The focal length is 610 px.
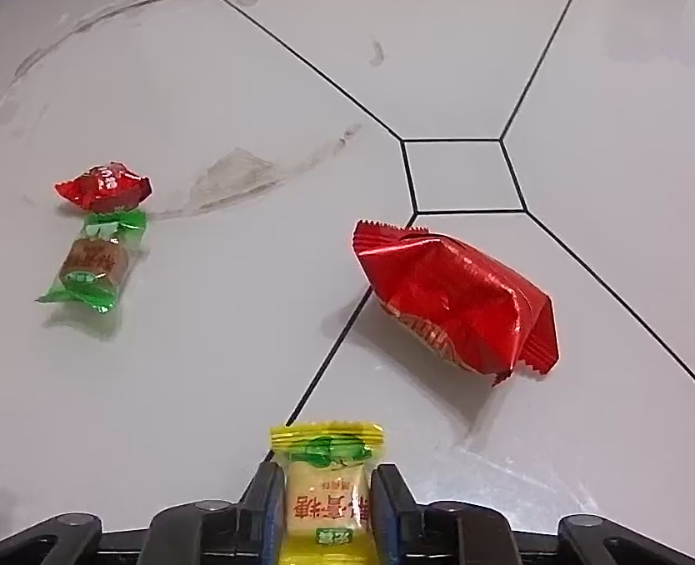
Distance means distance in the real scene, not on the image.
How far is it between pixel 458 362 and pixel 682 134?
203 millimetres

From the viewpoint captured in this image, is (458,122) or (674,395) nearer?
(674,395)

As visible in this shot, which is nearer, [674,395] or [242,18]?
[674,395]

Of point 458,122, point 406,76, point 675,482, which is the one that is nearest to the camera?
point 675,482

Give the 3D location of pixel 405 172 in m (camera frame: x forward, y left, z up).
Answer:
(0.256, -0.024, 0.046)

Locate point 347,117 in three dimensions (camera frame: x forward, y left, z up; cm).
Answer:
(28.1, 0.0, 7.6)

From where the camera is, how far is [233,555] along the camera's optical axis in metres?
0.087

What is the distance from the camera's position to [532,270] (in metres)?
0.224

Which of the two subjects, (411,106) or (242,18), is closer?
(411,106)

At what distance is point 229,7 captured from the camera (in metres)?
0.357

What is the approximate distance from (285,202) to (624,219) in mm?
140

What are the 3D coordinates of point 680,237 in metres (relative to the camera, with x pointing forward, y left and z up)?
(0.237, -0.141, 0.021)

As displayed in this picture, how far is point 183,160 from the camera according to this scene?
0.263 meters

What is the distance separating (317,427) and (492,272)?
0.068 m

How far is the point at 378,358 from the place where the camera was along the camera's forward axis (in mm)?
201

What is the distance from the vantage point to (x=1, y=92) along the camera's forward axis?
310 mm

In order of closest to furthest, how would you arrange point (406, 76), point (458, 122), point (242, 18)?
point (458, 122) < point (406, 76) < point (242, 18)

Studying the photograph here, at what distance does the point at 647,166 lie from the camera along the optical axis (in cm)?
26.4

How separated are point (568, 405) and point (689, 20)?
344mm

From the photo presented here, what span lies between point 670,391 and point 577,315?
0.142ft

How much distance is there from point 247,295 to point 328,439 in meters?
0.081

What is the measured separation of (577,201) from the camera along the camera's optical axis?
0.815 feet

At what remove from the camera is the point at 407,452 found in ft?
0.592
